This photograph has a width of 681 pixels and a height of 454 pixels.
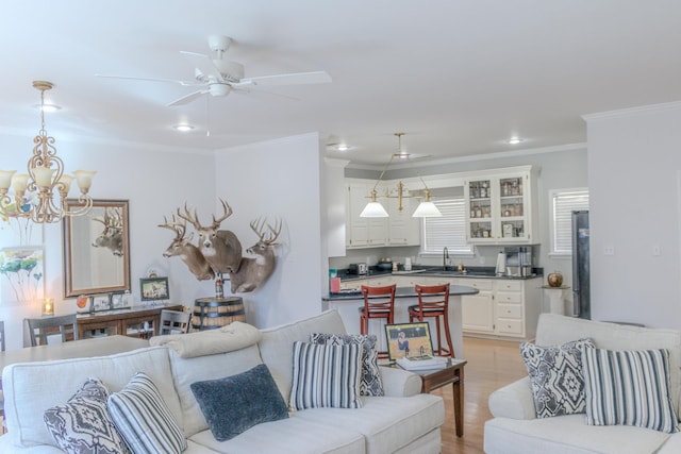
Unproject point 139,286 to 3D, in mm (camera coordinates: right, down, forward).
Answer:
(-2229, 662, 6094)

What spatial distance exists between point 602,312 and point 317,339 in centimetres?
310

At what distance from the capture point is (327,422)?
2959 millimetres

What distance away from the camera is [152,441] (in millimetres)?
2340

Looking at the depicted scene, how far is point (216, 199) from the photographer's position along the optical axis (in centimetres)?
690

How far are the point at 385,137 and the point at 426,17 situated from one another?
3.50m

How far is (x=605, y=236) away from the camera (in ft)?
16.8

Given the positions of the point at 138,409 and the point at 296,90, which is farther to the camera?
the point at 296,90

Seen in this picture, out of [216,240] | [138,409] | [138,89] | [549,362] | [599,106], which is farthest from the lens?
[216,240]

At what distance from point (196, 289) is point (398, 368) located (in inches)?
146

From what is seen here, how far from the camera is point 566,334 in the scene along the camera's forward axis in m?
3.33

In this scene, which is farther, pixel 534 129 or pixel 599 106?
pixel 534 129

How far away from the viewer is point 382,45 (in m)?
3.16

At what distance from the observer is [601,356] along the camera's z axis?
3.01 meters

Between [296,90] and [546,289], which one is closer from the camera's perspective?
[296,90]

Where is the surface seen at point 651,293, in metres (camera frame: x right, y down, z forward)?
(2.77, 0.60, 4.89)

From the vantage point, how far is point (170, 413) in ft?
8.75

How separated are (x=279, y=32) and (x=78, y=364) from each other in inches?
75.7

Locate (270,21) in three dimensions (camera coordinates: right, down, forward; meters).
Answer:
(-0.35, -1.04, 2.78)

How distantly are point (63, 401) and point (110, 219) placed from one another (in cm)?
390

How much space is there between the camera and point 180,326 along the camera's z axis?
15.8 ft

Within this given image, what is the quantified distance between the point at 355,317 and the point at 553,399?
2952mm

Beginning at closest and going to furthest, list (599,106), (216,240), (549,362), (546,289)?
1. (549,362)
2. (599,106)
3. (216,240)
4. (546,289)
